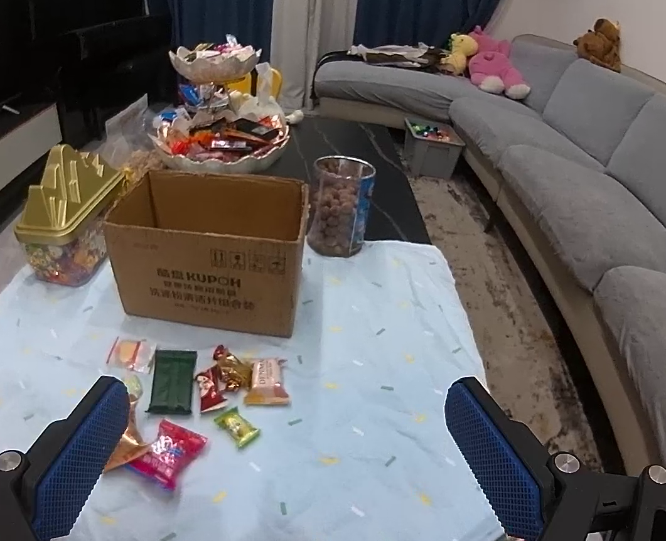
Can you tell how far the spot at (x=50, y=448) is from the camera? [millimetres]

64

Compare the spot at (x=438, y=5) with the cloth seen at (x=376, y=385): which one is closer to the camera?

cloth seen at (x=376, y=385)

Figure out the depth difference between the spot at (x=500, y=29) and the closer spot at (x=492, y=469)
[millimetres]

2271

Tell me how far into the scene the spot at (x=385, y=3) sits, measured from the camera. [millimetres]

2233

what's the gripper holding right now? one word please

nothing

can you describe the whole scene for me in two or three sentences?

it's a living room with a table covered by a light blue cloth, where an open cardboard box sits behind a scatter of wrapped snacks. more sweets are in a gold-lidded container and a tiered dish, next to a clear tub of round brown things. a long grey sofa runs along the right side with some plush toys at the far end.

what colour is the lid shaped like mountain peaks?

the lid is gold.

